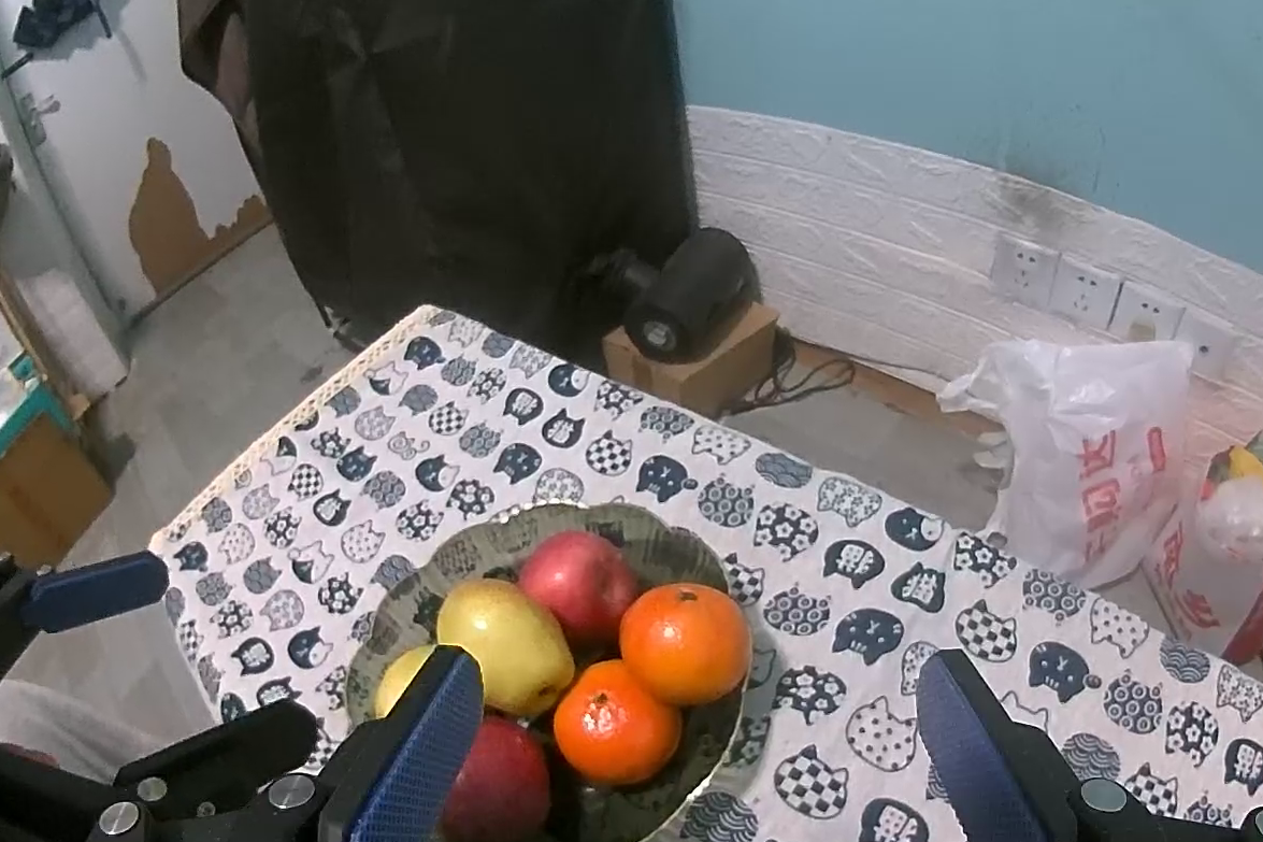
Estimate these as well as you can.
> would the large orange at pixel (x=684, y=633) be more than 30 millimetres across
Return a boolean.
true
> distance camera the red apple at pixel (x=499, y=803)
Give it in mm. A rough figure will do. Say it as you would aloud.
two hundred eighty-six millimetres
